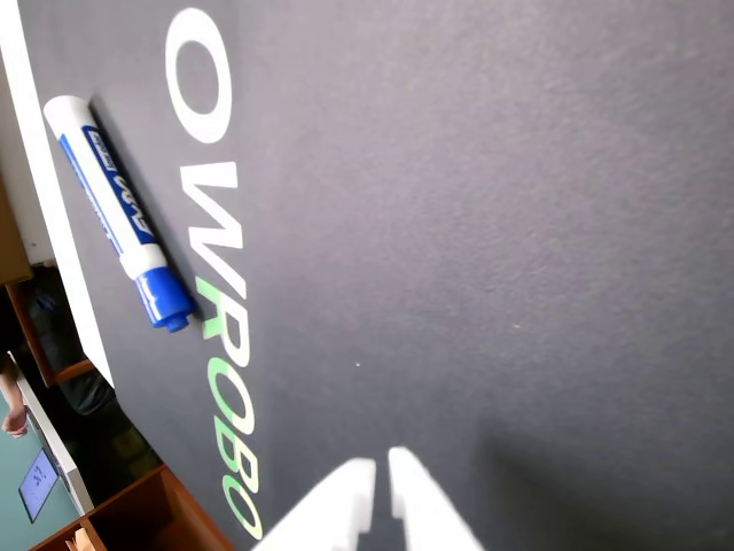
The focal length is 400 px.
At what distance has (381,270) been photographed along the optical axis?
0.101m

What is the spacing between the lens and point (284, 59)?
10.0 cm

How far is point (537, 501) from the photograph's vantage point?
0.091m

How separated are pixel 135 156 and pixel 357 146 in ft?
0.435

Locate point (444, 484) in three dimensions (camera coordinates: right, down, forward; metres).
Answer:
(0.022, 0.056, 0.110)

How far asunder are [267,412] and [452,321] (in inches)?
4.30

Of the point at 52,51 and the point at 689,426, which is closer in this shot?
the point at 689,426

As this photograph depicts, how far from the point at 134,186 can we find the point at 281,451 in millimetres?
139

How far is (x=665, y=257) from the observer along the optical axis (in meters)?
0.061

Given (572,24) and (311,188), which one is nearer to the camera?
(572,24)

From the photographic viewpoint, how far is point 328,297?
0.389ft

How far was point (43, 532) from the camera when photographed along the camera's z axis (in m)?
1.739

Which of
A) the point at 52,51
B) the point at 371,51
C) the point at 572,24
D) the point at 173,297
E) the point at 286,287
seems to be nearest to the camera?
the point at 572,24

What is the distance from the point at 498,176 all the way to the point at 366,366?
66 mm

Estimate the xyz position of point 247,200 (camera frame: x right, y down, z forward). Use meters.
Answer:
(-0.039, -0.026, 0.131)

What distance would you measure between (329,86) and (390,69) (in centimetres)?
1.8

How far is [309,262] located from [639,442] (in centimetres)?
8.9

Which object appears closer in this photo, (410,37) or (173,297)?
(410,37)

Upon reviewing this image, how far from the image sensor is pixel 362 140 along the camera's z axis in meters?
0.092

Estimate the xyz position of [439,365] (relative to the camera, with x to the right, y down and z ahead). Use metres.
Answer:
(0.018, 0.021, 0.098)

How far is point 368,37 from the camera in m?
0.083

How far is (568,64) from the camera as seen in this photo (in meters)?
0.062

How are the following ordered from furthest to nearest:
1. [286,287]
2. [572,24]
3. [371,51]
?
1. [286,287]
2. [371,51]
3. [572,24]
